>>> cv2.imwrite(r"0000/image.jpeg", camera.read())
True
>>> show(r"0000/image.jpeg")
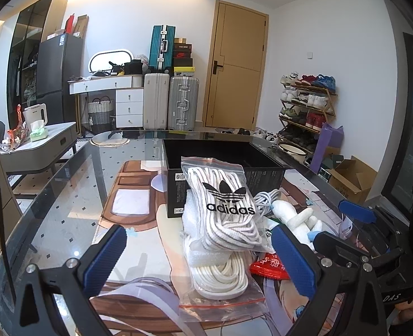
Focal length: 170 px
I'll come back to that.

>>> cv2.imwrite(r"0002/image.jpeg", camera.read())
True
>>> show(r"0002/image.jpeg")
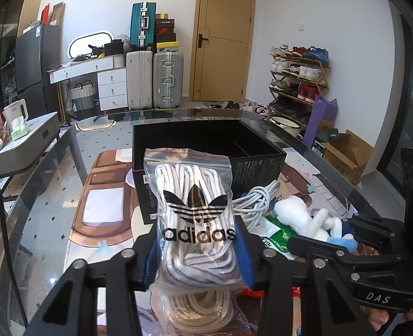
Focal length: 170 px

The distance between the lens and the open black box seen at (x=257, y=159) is 0.18 metres.
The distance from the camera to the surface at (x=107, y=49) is 1.37 metres.
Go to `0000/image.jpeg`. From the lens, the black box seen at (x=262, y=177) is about 0.24 metres away.
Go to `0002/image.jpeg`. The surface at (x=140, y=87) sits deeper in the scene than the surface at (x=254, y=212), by 1.56 metres.
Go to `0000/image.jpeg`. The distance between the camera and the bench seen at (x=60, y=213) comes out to 0.19 metres.
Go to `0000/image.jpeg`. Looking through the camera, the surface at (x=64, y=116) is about 1.57 metres away.
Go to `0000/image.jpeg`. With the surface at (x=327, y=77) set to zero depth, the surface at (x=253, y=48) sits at 1.01 metres.
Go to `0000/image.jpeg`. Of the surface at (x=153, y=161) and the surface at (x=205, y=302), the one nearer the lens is the surface at (x=205, y=302).
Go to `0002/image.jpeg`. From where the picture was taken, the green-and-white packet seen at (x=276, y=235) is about 0.15 metres away.
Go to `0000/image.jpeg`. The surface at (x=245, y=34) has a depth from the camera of 2.07 metres.
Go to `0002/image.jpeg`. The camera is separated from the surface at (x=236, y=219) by 0.11 metres.
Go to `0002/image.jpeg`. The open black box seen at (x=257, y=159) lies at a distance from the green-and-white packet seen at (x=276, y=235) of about 0.08 metres.
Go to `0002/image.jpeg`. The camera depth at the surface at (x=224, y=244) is 0.10 metres.
